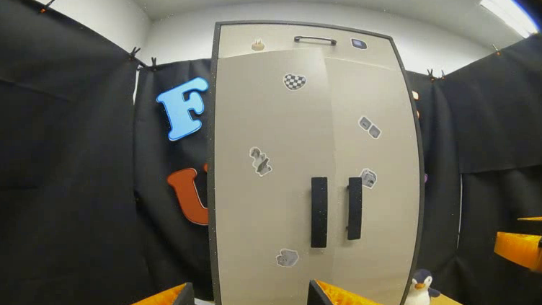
line length the surface at (300, 14) to the surface at (341, 56) = 1.449m.
d(the surface at (332, 35), the surface at (405, 261)) = 0.679m.
direct distance the surface at (326, 290)–the surface at (167, 168) = 1.077m.
the surface at (300, 14) camera range = 1.569m.
estimated depth of the surface at (332, 35) = 0.544m.
